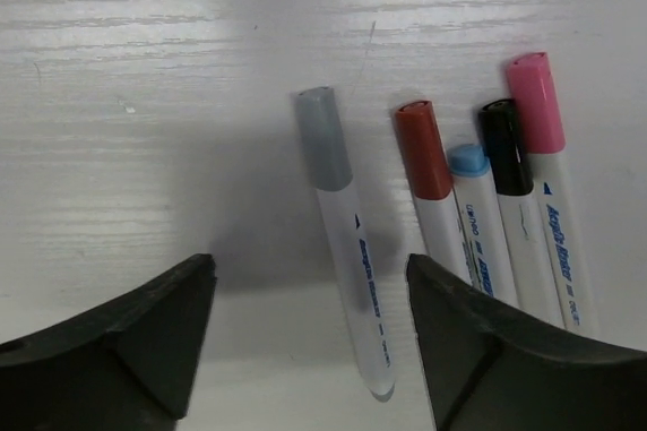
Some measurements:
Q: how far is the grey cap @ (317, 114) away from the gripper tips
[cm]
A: 4.9
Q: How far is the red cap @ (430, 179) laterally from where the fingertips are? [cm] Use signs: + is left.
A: -3.9
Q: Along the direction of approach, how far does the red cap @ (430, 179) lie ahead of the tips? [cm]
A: 1.7
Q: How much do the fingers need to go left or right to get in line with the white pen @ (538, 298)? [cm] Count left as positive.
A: -8.5
